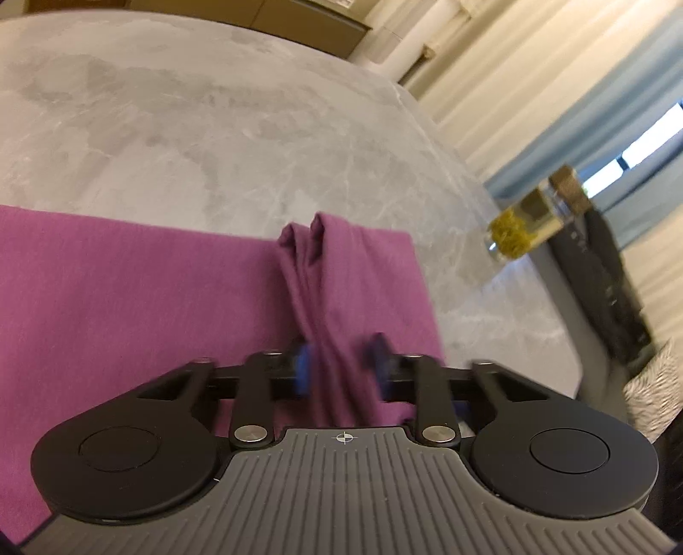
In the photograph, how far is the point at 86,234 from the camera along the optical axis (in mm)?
123

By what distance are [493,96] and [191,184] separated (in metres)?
1.808

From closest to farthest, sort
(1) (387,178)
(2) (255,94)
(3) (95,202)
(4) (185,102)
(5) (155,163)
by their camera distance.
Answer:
(3) (95,202), (5) (155,163), (4) (185,102), (2) (255,94), (1) (387,178)

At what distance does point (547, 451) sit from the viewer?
47 millimetres

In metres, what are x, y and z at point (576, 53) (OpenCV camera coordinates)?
(1.207, -1.148, 1.052)

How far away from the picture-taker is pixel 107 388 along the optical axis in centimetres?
10.2

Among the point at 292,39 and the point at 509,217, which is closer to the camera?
the point at 509,217

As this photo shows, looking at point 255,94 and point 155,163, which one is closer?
point 155,163

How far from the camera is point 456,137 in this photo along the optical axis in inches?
65.89

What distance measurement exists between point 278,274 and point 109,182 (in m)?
0.121

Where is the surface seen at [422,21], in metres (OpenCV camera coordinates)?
(0.401, -1.342, 1.306)

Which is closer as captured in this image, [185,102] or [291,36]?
[185,102]

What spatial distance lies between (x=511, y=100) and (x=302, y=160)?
168.0cm

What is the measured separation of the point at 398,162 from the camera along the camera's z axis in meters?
0.367

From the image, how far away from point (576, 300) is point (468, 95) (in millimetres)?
1340

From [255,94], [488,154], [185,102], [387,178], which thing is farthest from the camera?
[488,154]

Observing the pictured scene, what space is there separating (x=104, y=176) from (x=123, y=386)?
0.125 meters

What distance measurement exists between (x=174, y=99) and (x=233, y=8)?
125.7 cm

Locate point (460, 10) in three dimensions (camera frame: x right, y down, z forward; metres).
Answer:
(0.632, -1.464, 1.267)

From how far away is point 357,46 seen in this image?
146.7 centimetres

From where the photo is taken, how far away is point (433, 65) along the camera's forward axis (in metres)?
1.629

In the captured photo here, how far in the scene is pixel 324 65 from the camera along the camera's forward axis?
427 mm

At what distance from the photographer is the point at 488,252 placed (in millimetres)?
385
